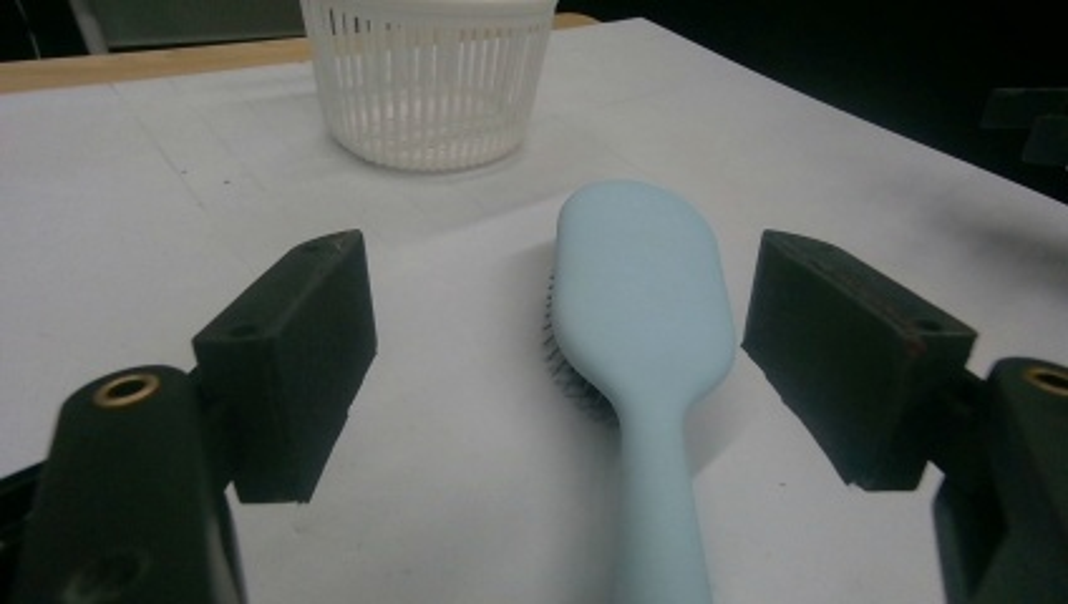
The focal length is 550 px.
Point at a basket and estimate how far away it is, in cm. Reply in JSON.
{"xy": [429, 64], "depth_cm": 27.0}
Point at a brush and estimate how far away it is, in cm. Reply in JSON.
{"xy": [638, 308], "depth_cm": 20.2}
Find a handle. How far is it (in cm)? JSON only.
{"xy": [661, 572], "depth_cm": 14.1}
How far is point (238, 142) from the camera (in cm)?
31.0
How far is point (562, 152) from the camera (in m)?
0.365
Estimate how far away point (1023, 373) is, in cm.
6.9
